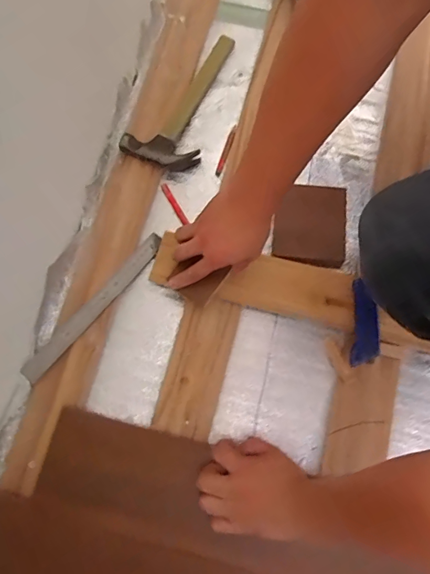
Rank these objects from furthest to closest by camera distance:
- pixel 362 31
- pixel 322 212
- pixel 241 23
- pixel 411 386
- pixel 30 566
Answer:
pixel 241 23 > pixel 322 212 > pixel 411 386 > pixel 30 566 > pixel 362 31

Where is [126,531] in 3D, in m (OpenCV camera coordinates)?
(-0.106, 0.294, 0.485)

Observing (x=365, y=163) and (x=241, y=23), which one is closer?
(x=365, y=163)

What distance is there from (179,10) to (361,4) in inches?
22.63

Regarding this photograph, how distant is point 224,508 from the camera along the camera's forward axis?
466 mm

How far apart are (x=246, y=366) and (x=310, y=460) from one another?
0.148 meters

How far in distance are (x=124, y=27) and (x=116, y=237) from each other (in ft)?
2.329

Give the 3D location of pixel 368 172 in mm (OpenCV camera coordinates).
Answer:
(251, -186, 657)

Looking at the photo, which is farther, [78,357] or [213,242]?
[78,357]

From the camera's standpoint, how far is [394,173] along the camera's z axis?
2.173 feet

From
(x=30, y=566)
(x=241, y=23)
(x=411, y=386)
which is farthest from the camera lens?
(x=241, y=23)

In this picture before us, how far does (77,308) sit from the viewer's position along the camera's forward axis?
60.6 centimetres

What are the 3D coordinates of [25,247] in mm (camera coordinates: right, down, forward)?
(-283, -58, 603)

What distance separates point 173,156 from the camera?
0.629m

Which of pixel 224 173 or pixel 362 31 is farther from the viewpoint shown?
pixel 224 173

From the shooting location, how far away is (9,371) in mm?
652

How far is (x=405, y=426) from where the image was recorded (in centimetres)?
54.8

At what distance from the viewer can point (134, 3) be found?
98.8 cm

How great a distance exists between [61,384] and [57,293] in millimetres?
135

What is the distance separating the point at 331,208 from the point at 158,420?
16.16 inches

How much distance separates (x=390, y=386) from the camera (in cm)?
55.5

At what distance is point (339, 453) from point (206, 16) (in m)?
0.783

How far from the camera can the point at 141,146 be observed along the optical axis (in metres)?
0.638
